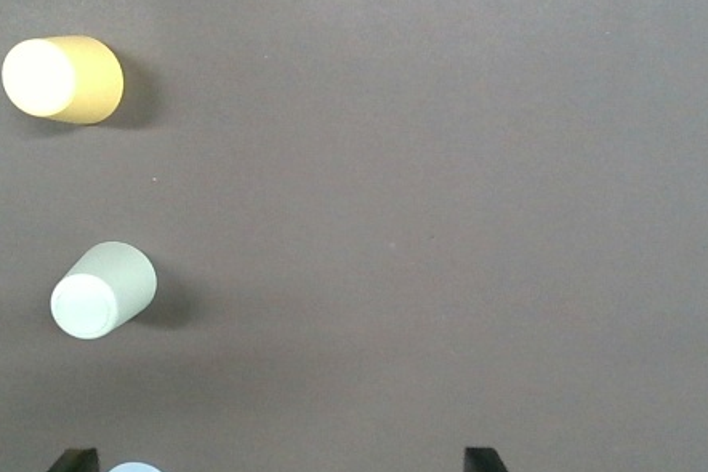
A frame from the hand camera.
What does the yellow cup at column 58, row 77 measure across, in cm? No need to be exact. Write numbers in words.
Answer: Six centimetres
